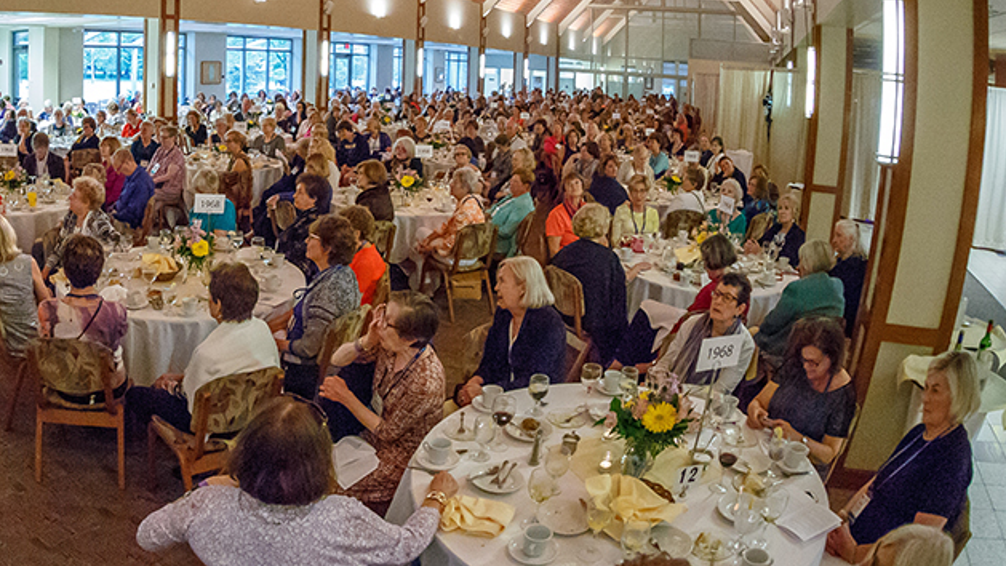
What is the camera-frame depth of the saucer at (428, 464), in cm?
321.9
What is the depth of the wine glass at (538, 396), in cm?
378.1
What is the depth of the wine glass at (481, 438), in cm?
339.5
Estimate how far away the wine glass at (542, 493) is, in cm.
292.6
